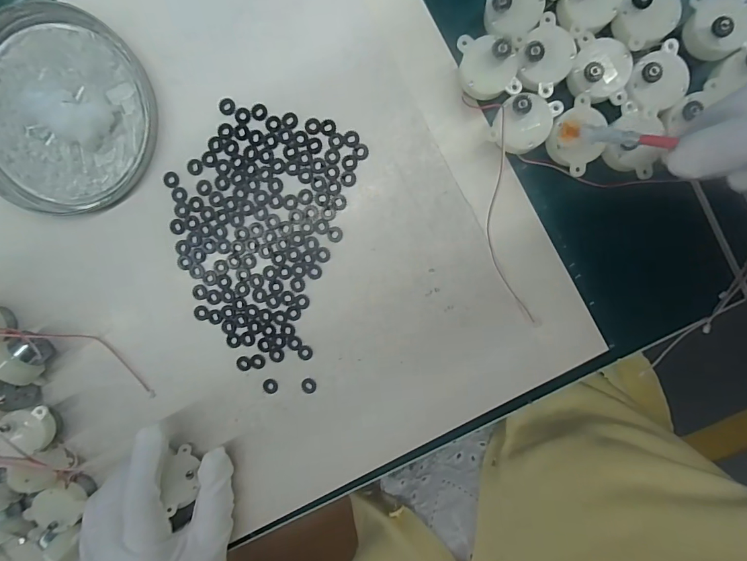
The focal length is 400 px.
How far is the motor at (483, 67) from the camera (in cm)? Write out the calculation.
Edge pixels: (487, 34), (487, 100)
Physical size ≈ 3.9 cm
Apparent size = 100 - 34 = 66 px
Distance = focal length * physical size / apparent size = 400 * 3.9 / 66 = 23.6 cm
